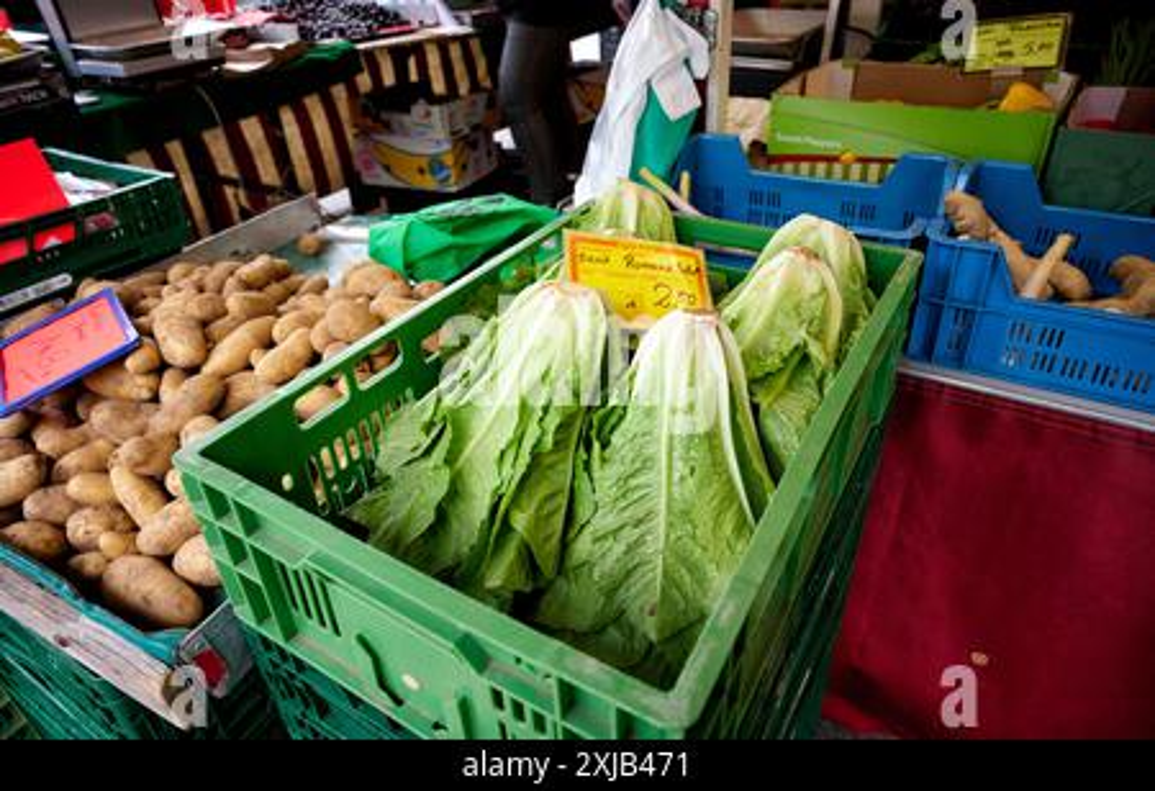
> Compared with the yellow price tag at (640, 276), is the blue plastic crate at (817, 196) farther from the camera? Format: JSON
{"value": true}
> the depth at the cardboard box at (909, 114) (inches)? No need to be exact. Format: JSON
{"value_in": 57}
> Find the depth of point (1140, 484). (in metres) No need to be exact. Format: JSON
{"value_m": 1.06}
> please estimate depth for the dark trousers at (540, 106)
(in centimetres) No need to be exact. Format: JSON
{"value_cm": 257}
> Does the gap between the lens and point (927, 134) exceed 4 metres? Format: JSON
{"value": false}
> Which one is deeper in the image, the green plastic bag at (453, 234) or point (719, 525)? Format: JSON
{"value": "green plastic bag at (453, 234)"}
